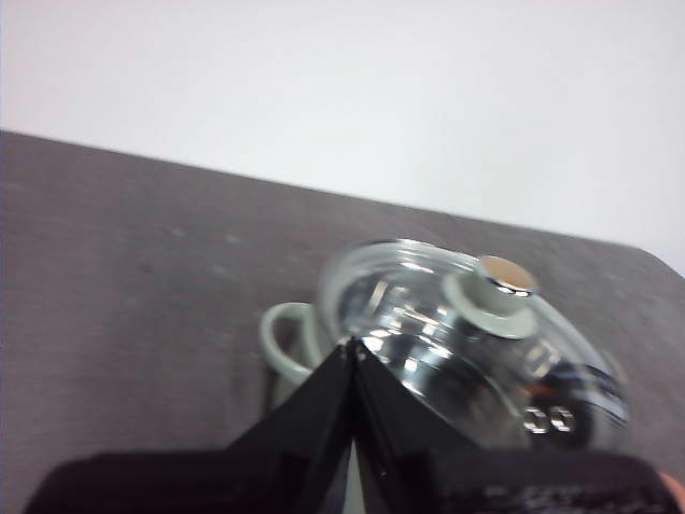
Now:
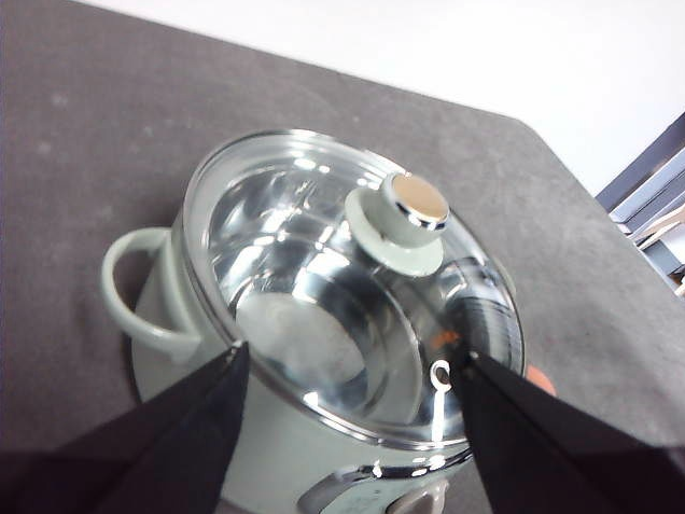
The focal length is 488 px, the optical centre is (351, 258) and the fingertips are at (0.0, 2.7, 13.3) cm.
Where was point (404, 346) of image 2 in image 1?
[507, 421]
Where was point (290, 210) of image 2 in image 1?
[401, 309]
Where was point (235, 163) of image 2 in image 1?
[357, 264]
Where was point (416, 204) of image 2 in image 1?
[506, 278]
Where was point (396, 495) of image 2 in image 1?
out of view
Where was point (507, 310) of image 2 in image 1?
[614, 391]
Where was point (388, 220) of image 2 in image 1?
[481, 291]
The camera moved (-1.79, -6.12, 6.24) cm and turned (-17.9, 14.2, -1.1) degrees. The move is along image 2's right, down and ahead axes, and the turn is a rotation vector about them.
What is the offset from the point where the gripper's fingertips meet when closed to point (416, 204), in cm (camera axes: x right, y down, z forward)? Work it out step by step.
In image 1: (506, 278)
Lens distortion: small
Corrected for the turn = (506, 278) rotated by (17.9, -14.2, 1.1) degrees = (383, 126)
Parallax in y = 126 − 204 = -78 px
Pixels from centre = 126 − 258 = -132 px
Depth = (focal length × move down − pixels from centre × move ahead) ÷ parallax = (488 × (-6.12) − (-132) × 6.24) ÷ (-78) = (-2986.56 − (-823.68)) ÷ (-78) = -2162.88 ÷ (-78) = 27.7 cm
Right of the camera = (x − centre x) × depth ÷ focal length = (416 − 351) × 27.7 ÷ 488 = 3.7 cm
Down from the camera = (y − centre y) × depth ÷ focal length = (204 − 258) × 27.7 ÷ 488 = -3.1 cm
Offset = (right, down, depth) − fingertips = (3.7, -3.1, 27.7) − (0.0, 2.7, 13.3) = (3.7, -5.8, 14.4) cm
Between the fingers? no
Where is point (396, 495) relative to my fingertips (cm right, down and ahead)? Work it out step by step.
In image 1: out of view, so can't triangulate
Depth ≈ 25.9 cm
Right of the camera = (x − centre x) × depth ÷ focal length = (396 − 351) × 25.9 ÷ 488 = 2.4 cm
Down from the camera = (y − centre y) × depth ÷ focal length = (495 − 258) × 25.9 ÷ 488 = 12.6 cm
Offset = (right, down, depth) − fingertips = (2.4, 12.6, 25.9) − (0.0, 2.7, 13.3) = (2.4, 9.9, 12.6) cm
Between the fingers? no
